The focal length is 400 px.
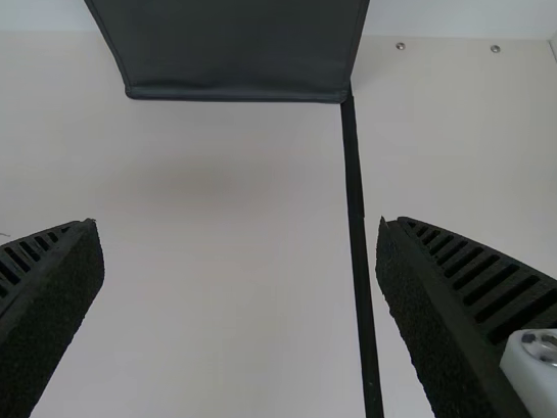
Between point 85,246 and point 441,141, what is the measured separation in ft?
1.63

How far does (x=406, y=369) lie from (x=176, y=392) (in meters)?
0.23

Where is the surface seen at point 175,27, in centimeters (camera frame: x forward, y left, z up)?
(42.8, 11.2, 19.7)

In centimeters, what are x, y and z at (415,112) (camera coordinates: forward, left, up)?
(53.3, -18.1, 12.7)

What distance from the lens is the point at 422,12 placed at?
552 millimetres

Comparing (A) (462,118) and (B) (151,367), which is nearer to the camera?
(B) (151,367)

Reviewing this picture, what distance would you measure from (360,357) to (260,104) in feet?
1.07

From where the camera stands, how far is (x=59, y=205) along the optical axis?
456mm

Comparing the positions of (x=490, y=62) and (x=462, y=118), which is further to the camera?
(x=490, y=62)

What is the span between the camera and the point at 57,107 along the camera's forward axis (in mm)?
510

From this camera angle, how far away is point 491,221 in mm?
475

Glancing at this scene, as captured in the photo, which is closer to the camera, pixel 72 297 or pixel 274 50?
pixel 72 297

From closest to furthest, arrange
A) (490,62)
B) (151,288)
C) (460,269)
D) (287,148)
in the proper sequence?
(460,269) → (151,288) → (287,148) → (490,62)

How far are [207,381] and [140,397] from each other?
66mm

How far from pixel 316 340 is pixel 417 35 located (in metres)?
0.46

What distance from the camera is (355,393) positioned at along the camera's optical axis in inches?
15.48

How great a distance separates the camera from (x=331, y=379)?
397mm

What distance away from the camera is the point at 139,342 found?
1.318 feet

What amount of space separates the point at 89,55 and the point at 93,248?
540 mm

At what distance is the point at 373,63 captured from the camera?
564 millimetres

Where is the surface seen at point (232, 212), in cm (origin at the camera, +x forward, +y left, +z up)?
(46.4, 5.3, -0.3)

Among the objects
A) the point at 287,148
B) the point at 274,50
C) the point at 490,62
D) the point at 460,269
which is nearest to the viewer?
the point at 460,269

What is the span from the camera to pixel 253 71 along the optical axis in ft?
1.60
